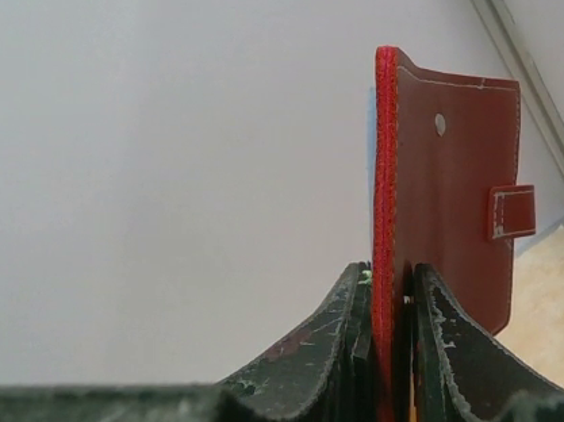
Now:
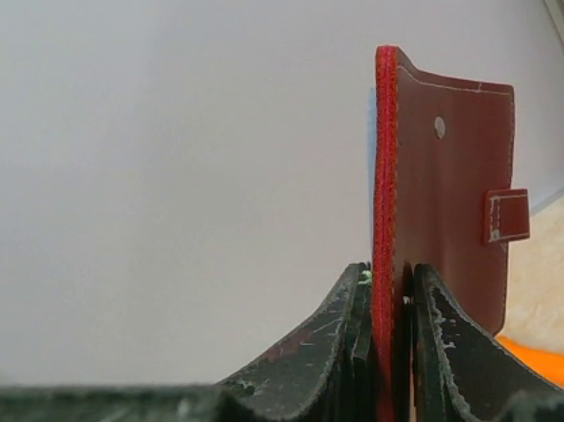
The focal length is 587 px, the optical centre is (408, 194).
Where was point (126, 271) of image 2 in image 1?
[106, 337]
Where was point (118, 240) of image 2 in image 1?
[98, 305]
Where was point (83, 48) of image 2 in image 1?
[66, 120]
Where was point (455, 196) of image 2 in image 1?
moved
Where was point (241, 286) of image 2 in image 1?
[222, 347]
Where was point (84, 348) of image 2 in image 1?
hidden
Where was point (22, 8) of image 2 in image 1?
[7, 85]
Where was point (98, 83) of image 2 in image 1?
[80, 153]
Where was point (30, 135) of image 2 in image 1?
[12, 206]
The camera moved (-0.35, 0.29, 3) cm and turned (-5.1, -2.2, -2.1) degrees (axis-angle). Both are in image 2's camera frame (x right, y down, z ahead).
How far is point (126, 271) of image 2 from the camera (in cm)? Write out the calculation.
Same point in image 1: (106, 337)
Lens distortion: small
Without the rotation = (106, 337) rotated by (5.1, 2.2, 2.1) degrees = (135, 270)
Disparity in x = 135 - 126 = 9 px, too small to triangulate
Estimated depth ≈ 82.9 cm
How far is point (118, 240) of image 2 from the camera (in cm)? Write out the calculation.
Same point in image 1: (98, 305)
Lens distortion: small
Without the rotation = (98, 305) rotated by (5.1, 2.2, 2.1) degrees = (127, 239)
Disparity in x = 127 - 118 = 9 px, too small to triangulate
Estimated depth ≈ 80.3 cm
